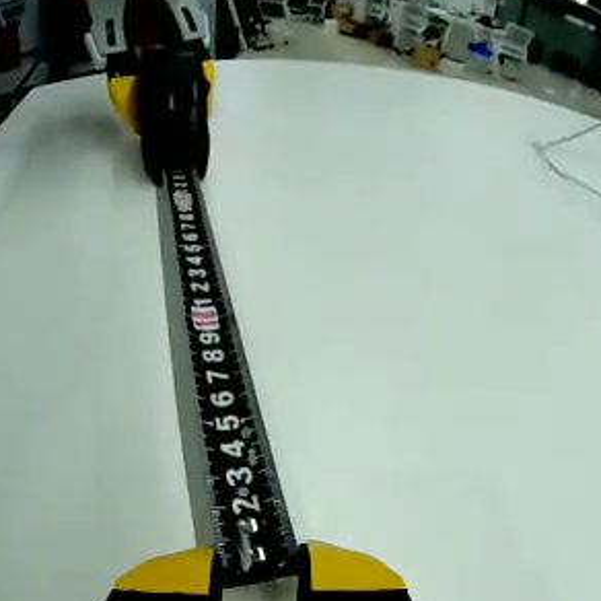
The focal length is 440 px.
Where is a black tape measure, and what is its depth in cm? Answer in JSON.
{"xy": [252, 536], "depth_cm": 11.4}
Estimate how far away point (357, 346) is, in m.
0.18
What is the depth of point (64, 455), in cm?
14.1
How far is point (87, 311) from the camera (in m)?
0.19
